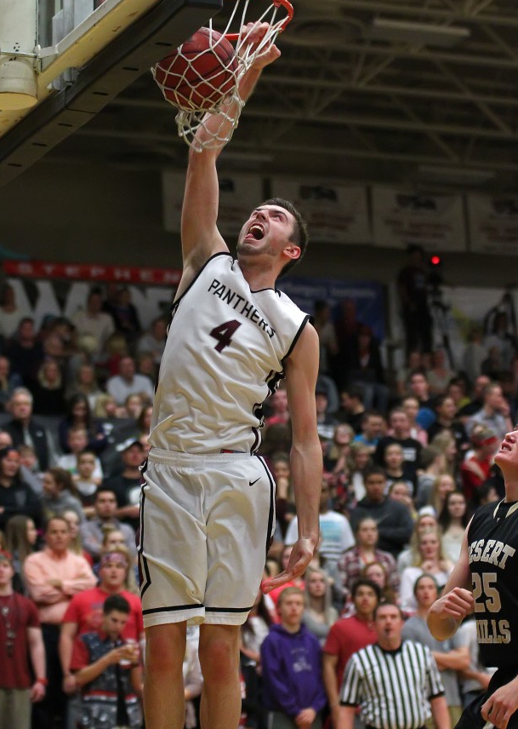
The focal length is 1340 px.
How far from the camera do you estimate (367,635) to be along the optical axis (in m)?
10.1

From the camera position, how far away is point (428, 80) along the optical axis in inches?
769

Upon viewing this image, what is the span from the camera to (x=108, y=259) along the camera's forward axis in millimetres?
20249

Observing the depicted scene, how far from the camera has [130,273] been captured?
18866 millimetres

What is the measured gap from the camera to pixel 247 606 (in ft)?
16.6

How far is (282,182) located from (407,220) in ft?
7.10

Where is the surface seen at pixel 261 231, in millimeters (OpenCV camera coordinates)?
(10, -539, 5433)

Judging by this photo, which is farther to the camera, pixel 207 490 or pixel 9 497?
pixel 9 497

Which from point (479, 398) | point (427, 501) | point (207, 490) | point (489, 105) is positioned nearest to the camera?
point (207, 490)

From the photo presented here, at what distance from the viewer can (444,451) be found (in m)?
14.1

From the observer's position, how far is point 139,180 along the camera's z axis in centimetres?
2064

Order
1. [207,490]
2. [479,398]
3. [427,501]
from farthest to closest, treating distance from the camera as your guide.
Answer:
[479,398]
[427,501]
[207,490]

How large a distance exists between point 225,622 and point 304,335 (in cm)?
119

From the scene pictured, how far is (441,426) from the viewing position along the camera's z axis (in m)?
15.2

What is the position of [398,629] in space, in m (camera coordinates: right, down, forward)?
(1.00, 1.90, 9.57)

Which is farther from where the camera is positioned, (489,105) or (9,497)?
(489,105)

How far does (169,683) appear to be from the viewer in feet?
16.2

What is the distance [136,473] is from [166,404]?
696 cm

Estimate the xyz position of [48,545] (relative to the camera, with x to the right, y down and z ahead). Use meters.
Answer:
(-1.64, 1.41, 10.42)

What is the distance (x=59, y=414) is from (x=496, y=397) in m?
4.95

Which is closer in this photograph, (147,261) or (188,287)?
(188,287)

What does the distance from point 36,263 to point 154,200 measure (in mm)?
2855

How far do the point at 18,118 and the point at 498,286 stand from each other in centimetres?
1738
